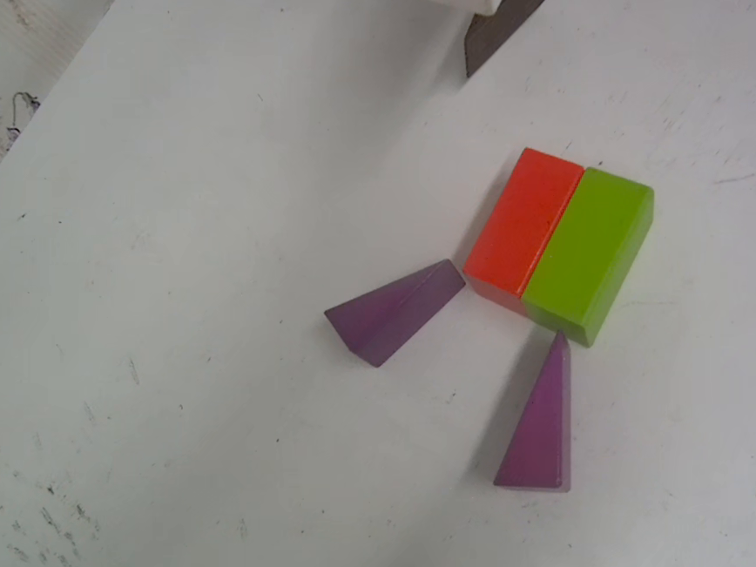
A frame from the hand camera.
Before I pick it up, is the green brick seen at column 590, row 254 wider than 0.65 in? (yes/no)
yes
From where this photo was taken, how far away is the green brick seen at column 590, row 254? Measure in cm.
23.6
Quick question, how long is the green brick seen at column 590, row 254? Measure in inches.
2.5
